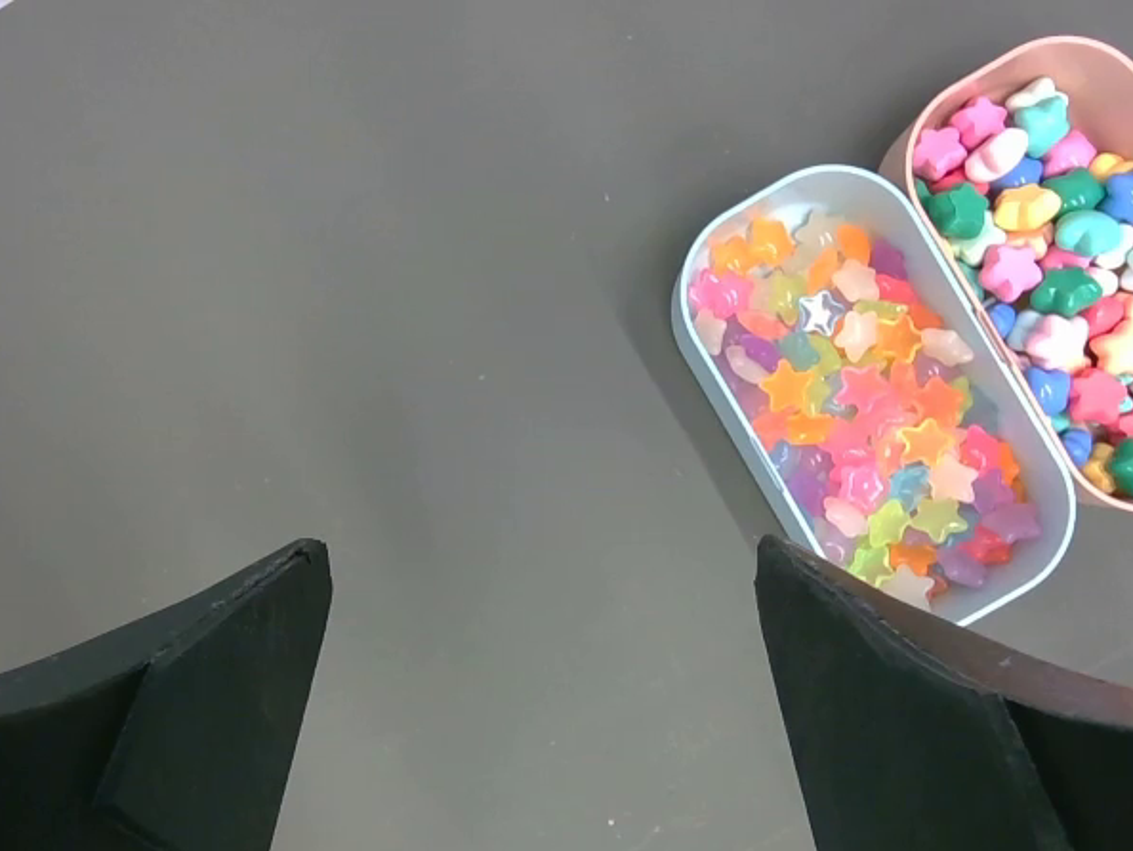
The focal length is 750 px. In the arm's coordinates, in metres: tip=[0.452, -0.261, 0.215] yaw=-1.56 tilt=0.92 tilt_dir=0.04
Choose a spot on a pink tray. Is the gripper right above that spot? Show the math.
Pink tray: at (1086, 67)
Where the gripper would land: (559, 521)
Error right in the image ~ 0.213 m
Error up in the image ~ 0.184 m
Image right, in the arm's axes = (cos(yaw), sin(yaw)) = (cos(-1.56), sin(-1.56)) = (0.011, -1.000)
Image up, in the arm's axes = (-sin(yaw), cos(yaw)) = (1.000, 0.011)
Move = error right * image right + error up * image up = 0.213 * (0.011, -1.000) + 0.184 * (1.000, 0.011) = (0.186, -0.211) m
Goal = tip + move = (0.452, -0.261) + (0.186, -0.211) = (0.638, -0.472) m
Distance to move = sqrt(0.186**2 + (-0.211)**2) = 0.281 m
Lined up (within 0.02 m)? 0.281 >= 0.02, so no
